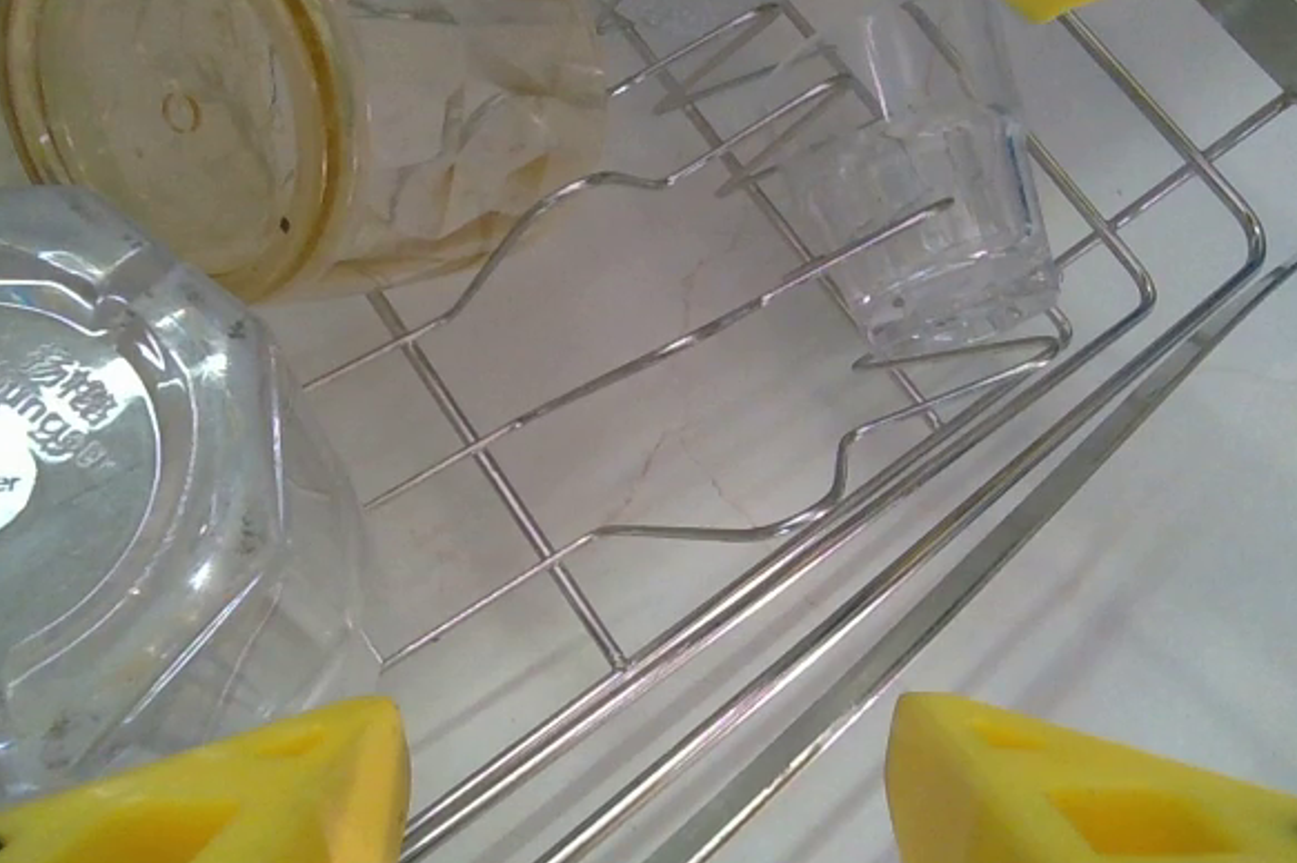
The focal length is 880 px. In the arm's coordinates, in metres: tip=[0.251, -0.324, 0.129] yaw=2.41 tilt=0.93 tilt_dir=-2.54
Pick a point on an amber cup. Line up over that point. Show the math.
Amber cup: at (299, 74)
Spot straight below the gripper: (499, 787)
Gap right in the picture ≈ -0.049 m
Gap up in the picture ≈ 0.086 m
Picture right, in the arm's axes = (cos(yaw), sin(yaw)) = (cos(2.41), sin(2.41)) = (-0.744, 0.668)
Picture up, in the arm's axes = (-sin(yaw), cos(yaw)) = (-0.668, -0.744)
Move = gap right × picture right + gap up × picture up = -0.049 × (-0.744, 0.668) + 0.086 × (-0.668, -0.744) = (-0.021, -0.097) m
Goal = tip + move = (0.251, -0.324) + (-0.021, -0.097) = (0.230, -0.421) m
Length of the move = √((-0.021)² + (-0.097)²) = 0.099 m
Lined up to begin with (within 0.02 m)? 0.099 ≥ 0.02, so no
